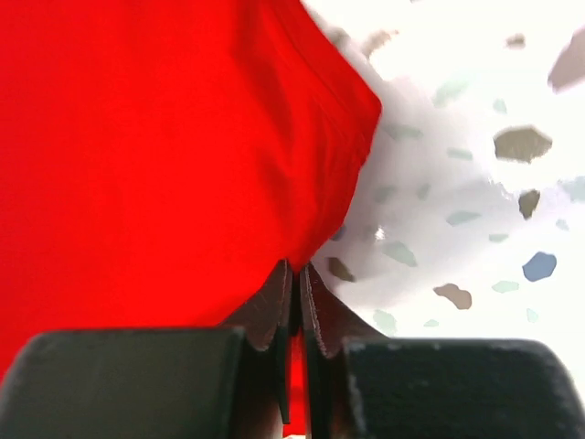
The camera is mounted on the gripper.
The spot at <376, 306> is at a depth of 21 centimetres.
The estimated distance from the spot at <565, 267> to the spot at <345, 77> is 13 centimetres.
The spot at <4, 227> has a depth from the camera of 28 centimetres.
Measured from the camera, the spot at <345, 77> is 16 centimetres away.
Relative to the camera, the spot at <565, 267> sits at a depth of 16 centimetres.
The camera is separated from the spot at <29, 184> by 27 centimetres.
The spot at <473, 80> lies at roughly 15 centimetres from the camera.
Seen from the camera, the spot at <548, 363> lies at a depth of 3 centimetres.
